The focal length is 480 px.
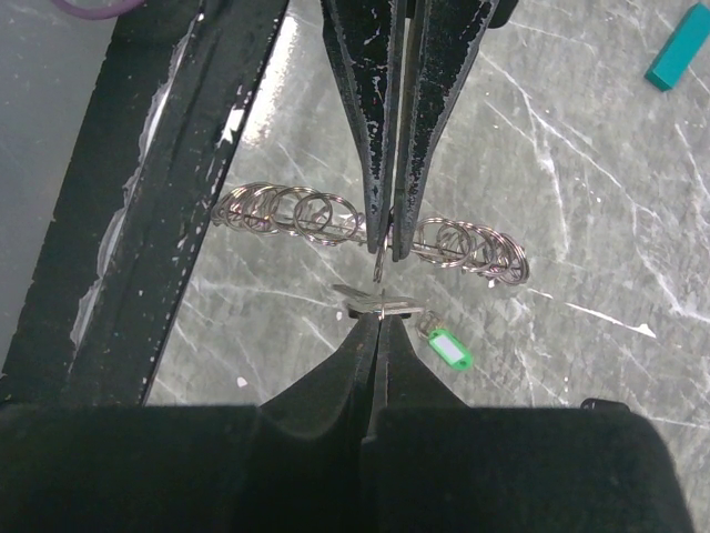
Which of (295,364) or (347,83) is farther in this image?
(295,364)

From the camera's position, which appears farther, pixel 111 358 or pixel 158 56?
pixel 111 358

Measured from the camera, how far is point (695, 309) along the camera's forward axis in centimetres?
44.5

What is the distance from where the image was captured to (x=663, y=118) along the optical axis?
0.42 meters

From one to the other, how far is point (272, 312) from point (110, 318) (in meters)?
0.14

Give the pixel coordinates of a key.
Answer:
(375, 301)

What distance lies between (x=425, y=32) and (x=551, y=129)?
363 mm

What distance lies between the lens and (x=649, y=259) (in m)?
0.44

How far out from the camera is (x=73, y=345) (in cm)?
43.7

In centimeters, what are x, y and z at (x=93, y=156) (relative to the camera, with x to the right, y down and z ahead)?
(-21.6, -9.2, 41.9)

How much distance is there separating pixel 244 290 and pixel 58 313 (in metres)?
0.16

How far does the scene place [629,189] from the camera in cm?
43.1

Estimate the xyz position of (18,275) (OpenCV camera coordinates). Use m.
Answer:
(-0.283, 0.008, 0.430)

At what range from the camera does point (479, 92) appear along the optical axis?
1.380 feet

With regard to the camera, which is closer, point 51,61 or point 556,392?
point 51,61

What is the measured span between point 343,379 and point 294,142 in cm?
35.9

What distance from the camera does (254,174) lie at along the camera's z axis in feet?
1.40

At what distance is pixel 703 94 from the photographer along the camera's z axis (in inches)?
16.61
